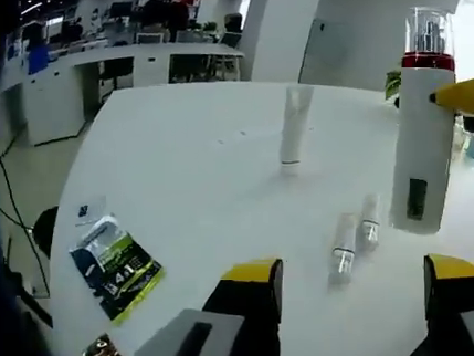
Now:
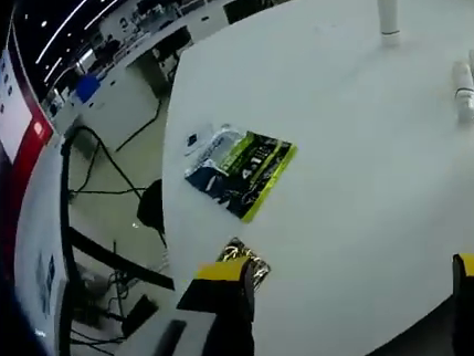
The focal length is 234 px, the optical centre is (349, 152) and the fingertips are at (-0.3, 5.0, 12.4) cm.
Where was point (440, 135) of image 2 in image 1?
[309, 293]
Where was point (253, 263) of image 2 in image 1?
out of view
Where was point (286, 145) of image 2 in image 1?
[157, 265]
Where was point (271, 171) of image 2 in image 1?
[140, 286]
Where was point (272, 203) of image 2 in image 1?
[138, 318]
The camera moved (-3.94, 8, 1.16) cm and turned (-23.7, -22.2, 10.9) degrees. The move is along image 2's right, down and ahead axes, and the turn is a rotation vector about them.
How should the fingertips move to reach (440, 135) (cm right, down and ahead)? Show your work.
Same point in image 1: (309, 293)
Lens distortion: too large to triangulate
Depth by eye ≈ 27.9 cm
Right of the camera ≈ 11.4 cm
Down from the camera ≈ -2.2 cm
Offset = (right, down, depth) − fingertips = (11.4, -2.2, 27.9) − (-0.3, 5.0, 12.4) = (11.7, -7.2, 15.5) cm
Between the fingers? no
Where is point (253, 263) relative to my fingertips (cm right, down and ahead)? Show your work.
Same point in image 1: out of view, so can't triangulate
Depth by eye ≈ 20.5 cm
Right of the camera ≈ -9.8 cm
Down from the camera ≈ 11.3 cm
Offset = (right, down, depth) − fingertips = (-9.8, 11.3, 20.5) − (-0.3, 5.0, 12.4) = (-9.5, 6.3, 8.1) cm
Between the fingers? no
